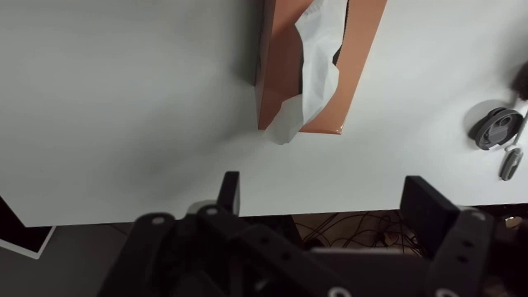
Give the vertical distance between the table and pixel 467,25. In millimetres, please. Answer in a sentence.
Its height is 0 mm.

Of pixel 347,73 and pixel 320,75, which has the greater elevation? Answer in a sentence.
Pixel 320,75 is higher.

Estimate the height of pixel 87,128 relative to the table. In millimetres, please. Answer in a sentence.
Its height is 0 mm.

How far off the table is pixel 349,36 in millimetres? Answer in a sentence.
It's 123 mm up.

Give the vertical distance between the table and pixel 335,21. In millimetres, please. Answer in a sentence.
Its height is 184 mm.

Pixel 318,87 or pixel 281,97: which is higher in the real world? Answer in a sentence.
Pixel 318,87 is higher.

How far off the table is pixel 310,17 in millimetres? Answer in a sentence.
Its height is 197 mm.

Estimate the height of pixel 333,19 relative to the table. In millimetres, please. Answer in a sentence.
Its height is 185 mm.

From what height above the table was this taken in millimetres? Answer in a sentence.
The camera is at 445 mm.

